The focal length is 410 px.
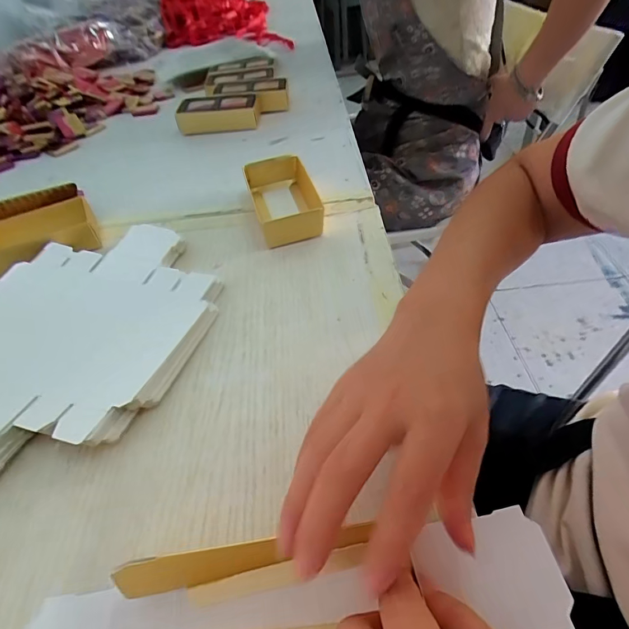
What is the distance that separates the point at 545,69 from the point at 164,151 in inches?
24.13

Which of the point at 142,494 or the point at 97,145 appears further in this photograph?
the point at 97,145

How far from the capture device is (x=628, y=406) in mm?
250

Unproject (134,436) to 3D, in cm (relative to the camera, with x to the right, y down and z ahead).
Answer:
(-11.8, 8.0, 26.6)

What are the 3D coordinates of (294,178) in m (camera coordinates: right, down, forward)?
(-0.023, -0.157, 0.469)

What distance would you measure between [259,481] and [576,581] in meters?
0.226

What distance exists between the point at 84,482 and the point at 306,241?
264mm

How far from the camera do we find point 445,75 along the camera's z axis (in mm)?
756

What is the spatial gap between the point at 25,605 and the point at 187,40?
115.4 centimetres

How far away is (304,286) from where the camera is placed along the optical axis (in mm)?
352

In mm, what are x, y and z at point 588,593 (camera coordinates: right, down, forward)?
(176, 179, 261)

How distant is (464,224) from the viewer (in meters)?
0.299

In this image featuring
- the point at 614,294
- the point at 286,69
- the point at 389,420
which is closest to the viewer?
the point at 389,420

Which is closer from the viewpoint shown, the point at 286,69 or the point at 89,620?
the point at 89,620

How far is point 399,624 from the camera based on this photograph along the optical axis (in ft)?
0.478

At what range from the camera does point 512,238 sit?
29.9 cm

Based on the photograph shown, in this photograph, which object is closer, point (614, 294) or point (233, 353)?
point (233, 353)

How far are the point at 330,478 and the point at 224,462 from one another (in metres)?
0.110

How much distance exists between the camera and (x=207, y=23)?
1.032 metres

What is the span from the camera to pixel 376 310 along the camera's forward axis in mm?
325

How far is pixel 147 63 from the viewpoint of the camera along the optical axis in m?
0.922

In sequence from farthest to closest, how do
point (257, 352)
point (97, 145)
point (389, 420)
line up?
point (97, 145) → point (257, 352) → point (389, 420)

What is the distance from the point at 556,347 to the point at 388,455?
1204 mm
